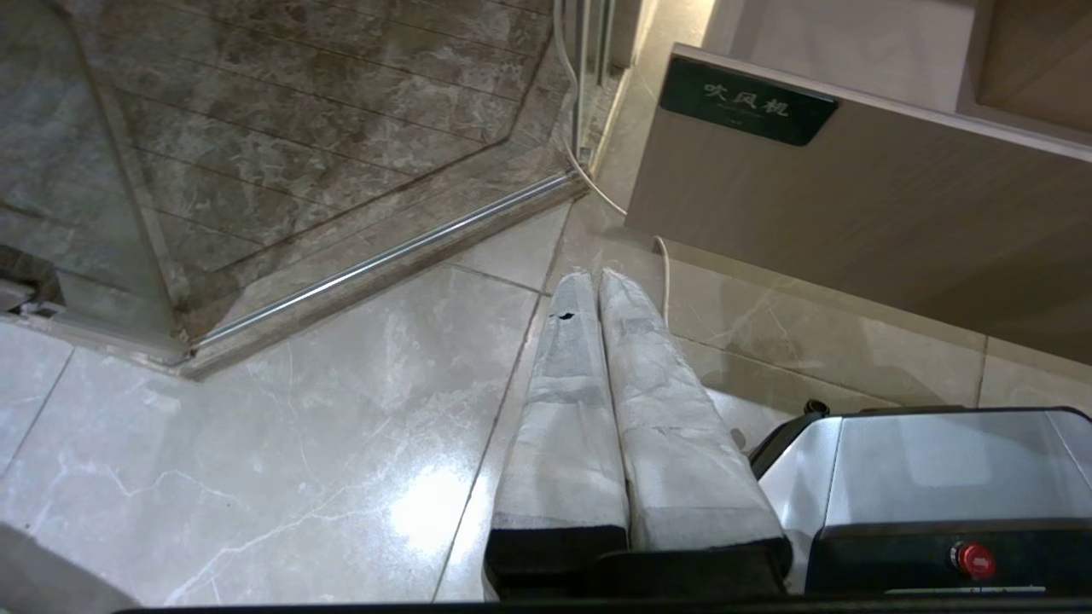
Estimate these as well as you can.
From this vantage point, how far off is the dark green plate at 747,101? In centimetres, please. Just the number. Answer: 31.7
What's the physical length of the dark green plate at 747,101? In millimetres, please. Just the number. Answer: 94
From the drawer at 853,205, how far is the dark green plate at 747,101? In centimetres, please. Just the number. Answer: 12.4
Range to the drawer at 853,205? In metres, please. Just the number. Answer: 0.380
